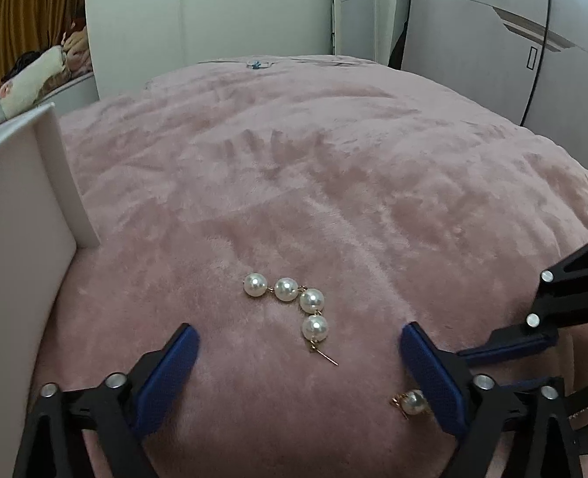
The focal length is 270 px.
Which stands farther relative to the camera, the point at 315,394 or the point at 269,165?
the point at 269,165

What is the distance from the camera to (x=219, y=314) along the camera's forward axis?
118 mm

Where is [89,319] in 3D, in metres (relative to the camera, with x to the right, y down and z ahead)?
(-0.108, 0.041, 0.106)

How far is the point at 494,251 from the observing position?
0.498 feet

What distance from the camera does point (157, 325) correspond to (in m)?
0.110

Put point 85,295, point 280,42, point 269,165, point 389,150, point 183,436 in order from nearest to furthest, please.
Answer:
point 183,436, point 85,295, point 269,165, point 389,150, point 280,42

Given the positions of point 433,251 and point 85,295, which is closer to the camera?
point 85,295

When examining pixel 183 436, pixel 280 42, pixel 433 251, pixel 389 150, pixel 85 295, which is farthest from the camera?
pixel 280 42

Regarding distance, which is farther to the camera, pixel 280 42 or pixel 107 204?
pixel 280 42

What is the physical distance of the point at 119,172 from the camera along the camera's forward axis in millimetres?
202

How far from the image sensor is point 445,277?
14.1cm

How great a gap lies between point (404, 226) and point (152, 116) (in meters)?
0.320

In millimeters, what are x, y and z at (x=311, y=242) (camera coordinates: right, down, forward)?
(10, 2, 153)

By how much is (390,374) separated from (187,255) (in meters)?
0.120

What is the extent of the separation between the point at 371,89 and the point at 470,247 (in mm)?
320

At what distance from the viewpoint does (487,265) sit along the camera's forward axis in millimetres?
145

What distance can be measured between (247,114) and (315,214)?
18.4 cm

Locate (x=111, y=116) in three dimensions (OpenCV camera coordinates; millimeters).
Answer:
(-276, -191, 308)

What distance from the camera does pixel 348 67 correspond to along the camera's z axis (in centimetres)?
50.2

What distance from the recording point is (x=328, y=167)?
8.23 inches

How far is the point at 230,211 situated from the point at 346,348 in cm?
10.9

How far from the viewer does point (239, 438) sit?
0.079 meters

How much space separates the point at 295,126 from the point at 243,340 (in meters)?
0.220
